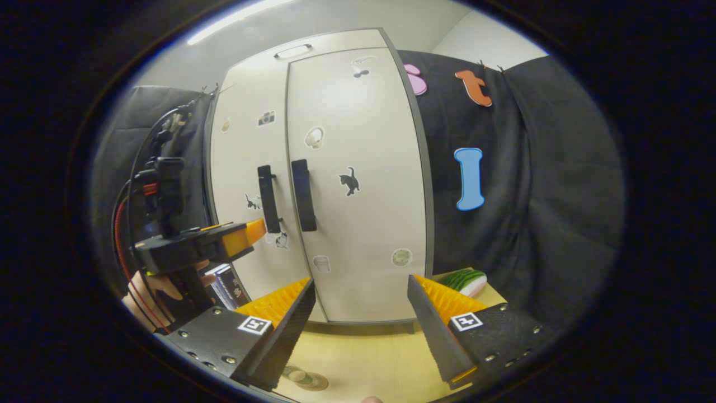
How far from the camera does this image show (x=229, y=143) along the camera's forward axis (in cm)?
31.7

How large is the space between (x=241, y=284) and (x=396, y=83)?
66.8cm

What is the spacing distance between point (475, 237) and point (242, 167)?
0.913 m

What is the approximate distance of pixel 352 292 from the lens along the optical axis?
36.2 cm

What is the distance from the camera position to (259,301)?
0.304ft

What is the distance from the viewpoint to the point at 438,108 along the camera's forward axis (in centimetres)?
58.8

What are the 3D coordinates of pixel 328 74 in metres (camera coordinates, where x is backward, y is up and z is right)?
(-0.272, 0.309, -0.062)

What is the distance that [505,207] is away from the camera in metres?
0.640

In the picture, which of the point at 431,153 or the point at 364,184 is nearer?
the point at 364,184

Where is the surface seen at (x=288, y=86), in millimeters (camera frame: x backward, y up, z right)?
(-285, 297, -154)

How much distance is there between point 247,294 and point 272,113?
54.6cm

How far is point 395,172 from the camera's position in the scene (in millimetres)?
302

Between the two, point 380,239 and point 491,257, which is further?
point 491,257

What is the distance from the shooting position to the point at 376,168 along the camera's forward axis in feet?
0.999

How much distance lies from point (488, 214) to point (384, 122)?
69.5cm

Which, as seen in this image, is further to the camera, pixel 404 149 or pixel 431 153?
pixel 431 153

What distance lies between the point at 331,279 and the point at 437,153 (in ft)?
2.047

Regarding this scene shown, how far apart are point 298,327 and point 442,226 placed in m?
0.728

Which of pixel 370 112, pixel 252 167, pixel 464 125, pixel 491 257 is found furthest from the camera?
pixel 491 257

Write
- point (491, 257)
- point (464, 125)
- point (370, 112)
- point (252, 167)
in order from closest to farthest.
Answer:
point (370, 112) < point (252, 167) < point (464, 125) < point (491, 257)

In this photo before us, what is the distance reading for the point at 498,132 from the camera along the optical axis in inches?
22.50

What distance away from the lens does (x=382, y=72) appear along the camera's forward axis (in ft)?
0.854

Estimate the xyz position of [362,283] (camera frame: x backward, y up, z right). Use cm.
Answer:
(-35.3, -18.9, 0.8)
